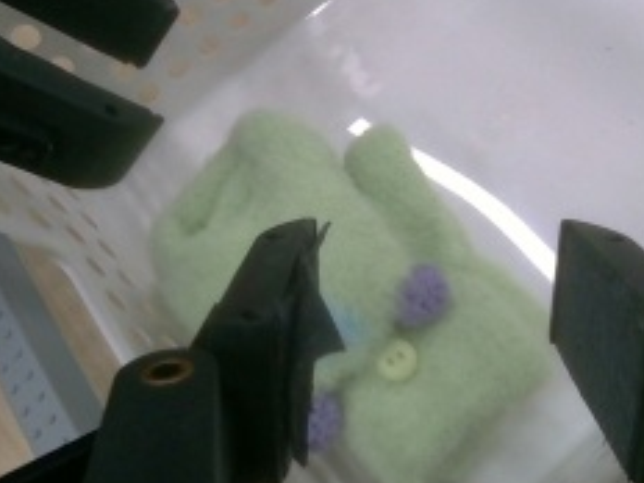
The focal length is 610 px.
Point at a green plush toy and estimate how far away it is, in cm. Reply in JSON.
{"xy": [442, 326], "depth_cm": 16.3}
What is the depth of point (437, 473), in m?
0.160
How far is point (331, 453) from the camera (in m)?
0.192
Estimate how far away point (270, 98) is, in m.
0.250
